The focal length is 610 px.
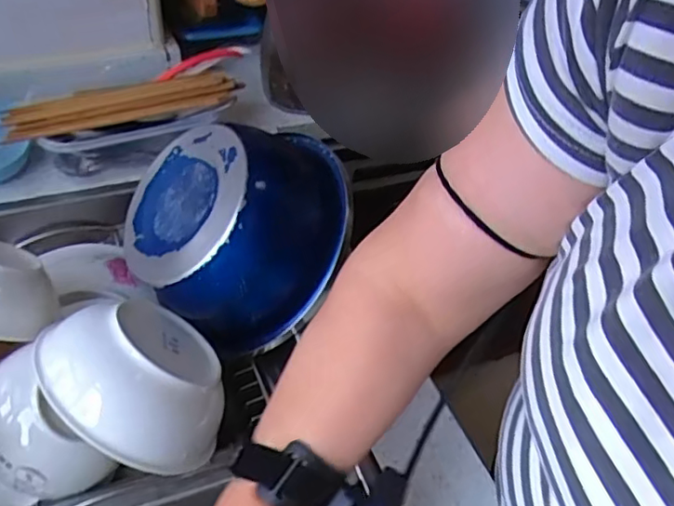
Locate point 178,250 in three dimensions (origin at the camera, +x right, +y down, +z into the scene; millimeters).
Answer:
(-134, -2, 513)

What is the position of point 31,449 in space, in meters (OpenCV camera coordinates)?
(-0.225, 0.145, 0.441)

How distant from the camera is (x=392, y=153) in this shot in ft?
2.910

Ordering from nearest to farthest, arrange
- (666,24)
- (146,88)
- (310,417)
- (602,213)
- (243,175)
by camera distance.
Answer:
(666,24) → (602,213) → (310,417) → (243,175) → (146,88)

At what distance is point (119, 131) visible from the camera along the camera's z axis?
2.089ft

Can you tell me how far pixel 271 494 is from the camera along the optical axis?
324 millimetres

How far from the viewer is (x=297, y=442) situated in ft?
1.106

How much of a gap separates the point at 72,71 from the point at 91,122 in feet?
0.524

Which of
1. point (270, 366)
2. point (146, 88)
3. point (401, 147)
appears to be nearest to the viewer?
point (270, 366)

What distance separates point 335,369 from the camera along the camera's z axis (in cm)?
33.8

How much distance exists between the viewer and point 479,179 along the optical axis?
0.291 m

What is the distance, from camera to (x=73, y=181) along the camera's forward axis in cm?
64.5

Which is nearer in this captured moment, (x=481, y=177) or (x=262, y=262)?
(x=481, y=177)

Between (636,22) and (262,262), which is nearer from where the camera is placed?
(636,22)

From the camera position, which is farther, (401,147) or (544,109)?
(401,147)

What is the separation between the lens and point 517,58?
264 mm

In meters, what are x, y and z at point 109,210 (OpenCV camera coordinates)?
(-0.249, -0.046, 0.659)

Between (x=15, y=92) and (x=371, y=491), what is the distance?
2.082 ft

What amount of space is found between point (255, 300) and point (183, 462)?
0.144 meters

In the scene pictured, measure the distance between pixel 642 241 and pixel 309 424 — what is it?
0.195m

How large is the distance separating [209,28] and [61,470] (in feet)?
2.003

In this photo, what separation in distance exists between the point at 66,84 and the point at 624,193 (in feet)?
2.286

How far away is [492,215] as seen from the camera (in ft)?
0.962
